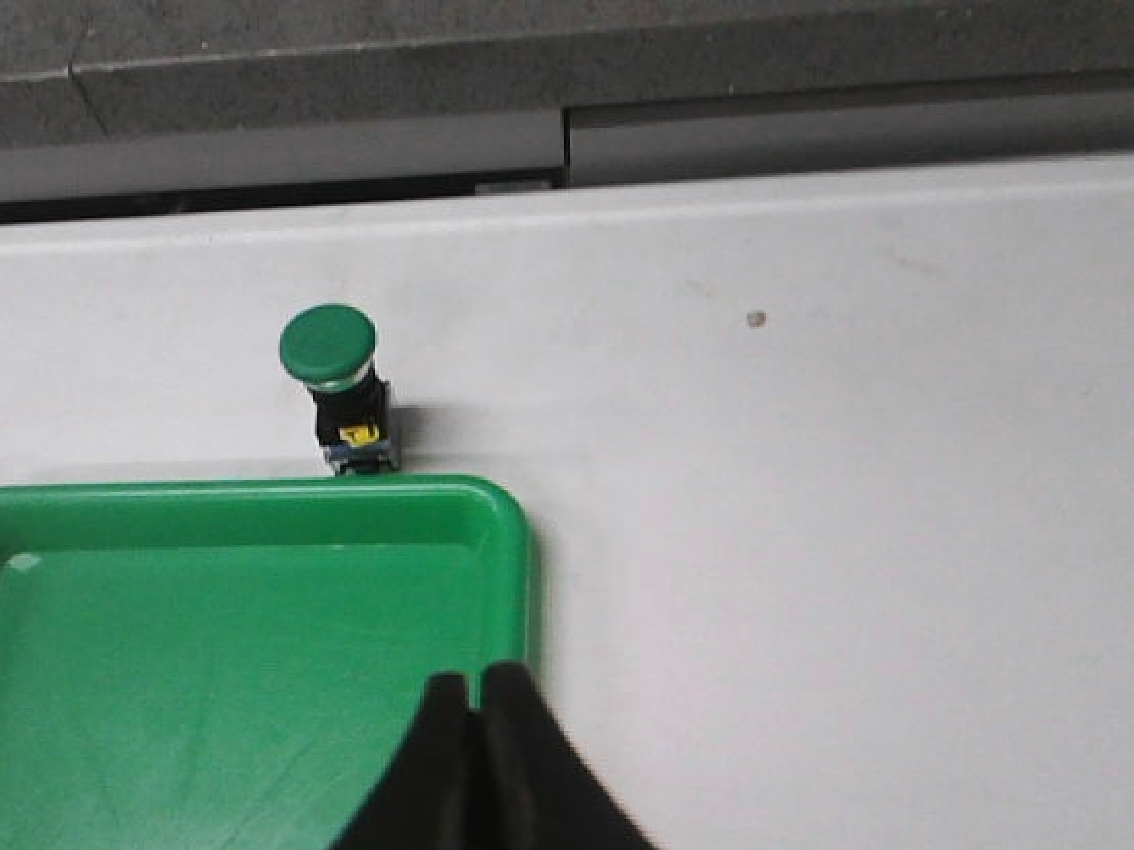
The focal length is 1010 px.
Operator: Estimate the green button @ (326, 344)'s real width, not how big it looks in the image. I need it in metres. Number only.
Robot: 0.037
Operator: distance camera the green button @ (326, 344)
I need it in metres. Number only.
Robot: 0.390
